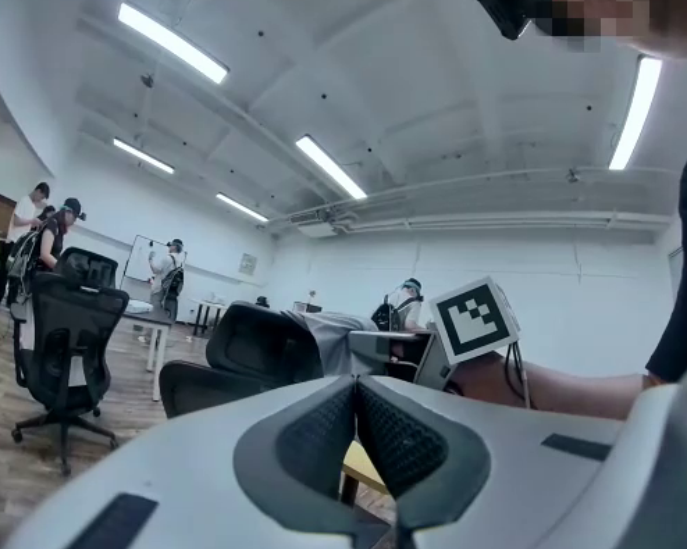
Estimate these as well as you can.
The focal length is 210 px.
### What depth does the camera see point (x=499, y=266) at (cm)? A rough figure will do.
About 271 centimeters.

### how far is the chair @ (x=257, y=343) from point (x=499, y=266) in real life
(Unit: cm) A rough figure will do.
About 343 centimeters.

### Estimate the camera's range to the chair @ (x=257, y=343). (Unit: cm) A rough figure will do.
About 41 centimeters.

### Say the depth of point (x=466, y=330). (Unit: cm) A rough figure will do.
About 17 centimeters.

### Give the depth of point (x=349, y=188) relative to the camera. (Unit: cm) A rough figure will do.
About 281 centimeters.

